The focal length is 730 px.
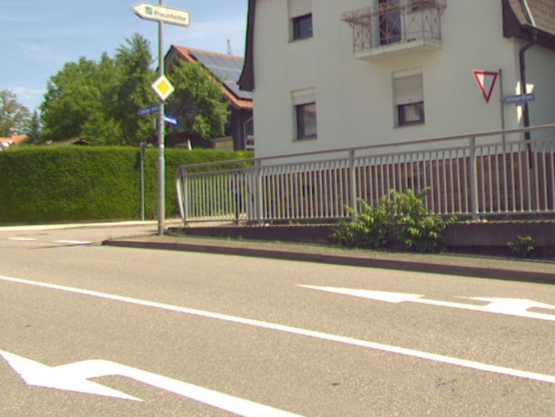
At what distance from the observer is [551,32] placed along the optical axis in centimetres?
1703

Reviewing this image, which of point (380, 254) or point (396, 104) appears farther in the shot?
point (396, 104)

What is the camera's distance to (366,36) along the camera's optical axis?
1909 cm

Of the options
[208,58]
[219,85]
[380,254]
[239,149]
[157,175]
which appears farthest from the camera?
[208,58]

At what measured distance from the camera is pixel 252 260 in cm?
1268

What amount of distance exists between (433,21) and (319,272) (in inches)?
361

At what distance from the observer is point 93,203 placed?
30009 millimetres

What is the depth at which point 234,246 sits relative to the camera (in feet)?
45.9

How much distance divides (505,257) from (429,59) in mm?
8665

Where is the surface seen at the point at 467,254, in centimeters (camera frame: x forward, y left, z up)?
(1063, -282, -67)

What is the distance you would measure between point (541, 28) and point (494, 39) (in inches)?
54.3

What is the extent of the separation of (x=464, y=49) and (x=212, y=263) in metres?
8.25

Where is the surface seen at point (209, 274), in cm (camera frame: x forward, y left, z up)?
(1117, 97, -94)

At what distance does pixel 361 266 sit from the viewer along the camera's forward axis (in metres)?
10.8

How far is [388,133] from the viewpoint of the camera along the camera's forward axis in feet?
61.3

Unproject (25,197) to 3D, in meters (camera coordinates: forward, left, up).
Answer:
(29.42, 9.45, 0.45)

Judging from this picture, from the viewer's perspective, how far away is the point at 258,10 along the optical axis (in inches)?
872

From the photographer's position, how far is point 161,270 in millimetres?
12096

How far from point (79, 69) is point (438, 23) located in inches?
2675

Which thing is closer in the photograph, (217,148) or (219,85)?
(219,85)

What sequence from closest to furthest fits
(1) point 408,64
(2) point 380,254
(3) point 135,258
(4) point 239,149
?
1. (2) point 380,254
2. (3) point 135,258
3. (1) point 408,64
4. (4) point 239,149

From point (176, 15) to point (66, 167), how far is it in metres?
14.5

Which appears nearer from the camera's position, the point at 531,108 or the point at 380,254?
the point at 380,254
